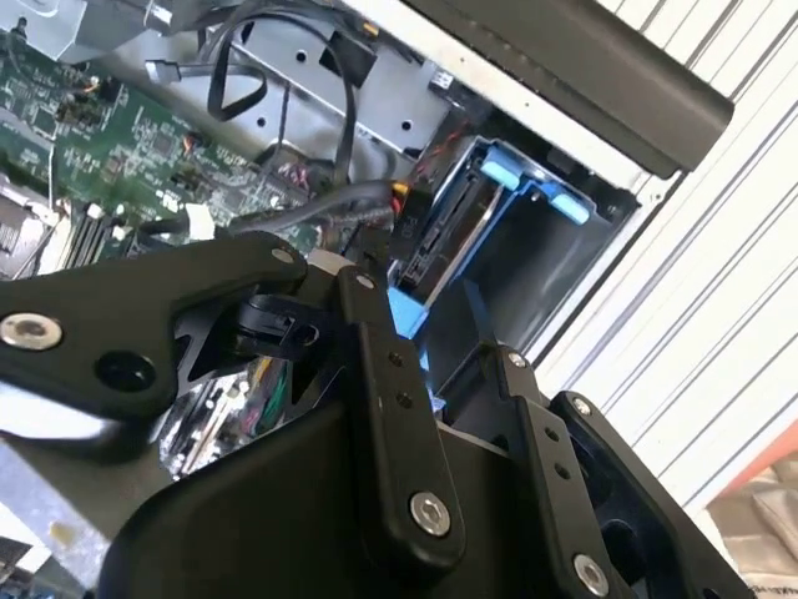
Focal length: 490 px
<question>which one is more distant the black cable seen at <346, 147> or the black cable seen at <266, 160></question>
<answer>The black cable seen at <266, 160></answer>
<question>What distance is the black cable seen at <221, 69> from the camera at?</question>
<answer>~24.6 centimetres</answer>
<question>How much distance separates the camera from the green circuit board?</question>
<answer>~33.5 centimetres</answer>
